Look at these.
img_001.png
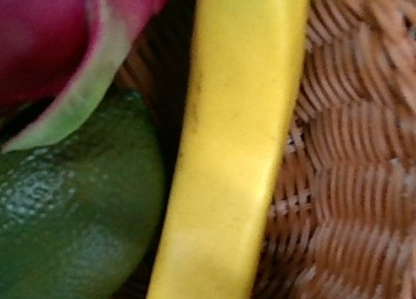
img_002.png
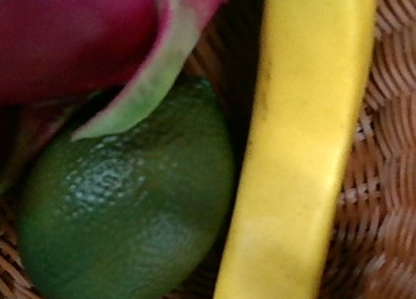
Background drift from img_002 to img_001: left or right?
Left
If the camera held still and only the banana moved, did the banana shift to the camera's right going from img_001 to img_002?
Yes
